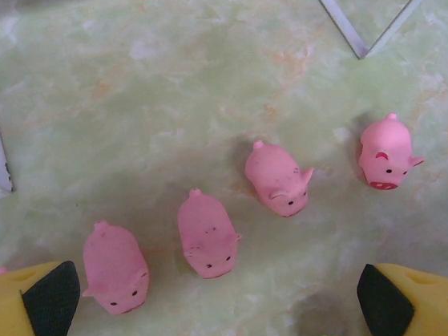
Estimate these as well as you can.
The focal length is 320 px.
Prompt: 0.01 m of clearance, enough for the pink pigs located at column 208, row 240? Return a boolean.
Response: False

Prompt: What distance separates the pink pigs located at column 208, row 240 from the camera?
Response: 0.170 m, roughly.

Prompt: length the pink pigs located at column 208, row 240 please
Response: My estimate is 0.046 m.

